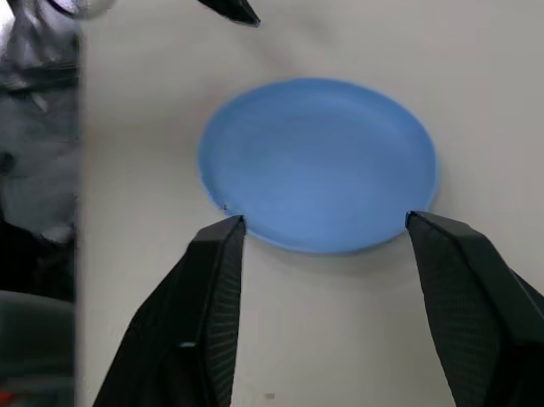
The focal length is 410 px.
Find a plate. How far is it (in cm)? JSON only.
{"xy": [317, 161], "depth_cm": 33.5}
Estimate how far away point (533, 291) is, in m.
0.067
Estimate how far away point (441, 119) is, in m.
0.364
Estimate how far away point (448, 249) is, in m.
0.079
